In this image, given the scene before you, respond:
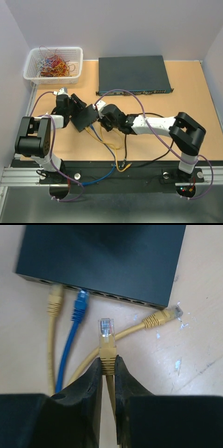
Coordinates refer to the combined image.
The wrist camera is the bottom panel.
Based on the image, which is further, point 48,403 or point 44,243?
point 44,243

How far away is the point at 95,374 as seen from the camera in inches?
4.06

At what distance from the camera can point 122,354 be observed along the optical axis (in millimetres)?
205

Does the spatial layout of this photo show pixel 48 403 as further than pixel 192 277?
No

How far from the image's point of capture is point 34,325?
0.209 m

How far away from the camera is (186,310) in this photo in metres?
0.201

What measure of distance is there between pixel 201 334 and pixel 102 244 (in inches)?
5.56

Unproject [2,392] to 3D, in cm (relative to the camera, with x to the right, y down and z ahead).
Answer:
(-12.5, 6.5, 21.1)

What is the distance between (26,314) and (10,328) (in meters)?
0.025

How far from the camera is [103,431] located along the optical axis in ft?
0.291

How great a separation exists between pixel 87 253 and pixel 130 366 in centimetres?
12.6

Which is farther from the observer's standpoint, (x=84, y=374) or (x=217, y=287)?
(x=217, y=287)

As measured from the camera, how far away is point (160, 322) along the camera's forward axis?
0.195 meters

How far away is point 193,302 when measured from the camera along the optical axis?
20.0cm

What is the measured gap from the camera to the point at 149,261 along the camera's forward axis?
7.03 inches

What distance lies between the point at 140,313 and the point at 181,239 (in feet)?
0.272

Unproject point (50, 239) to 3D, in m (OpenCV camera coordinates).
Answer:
(-0.060, -0.097, 0.183)
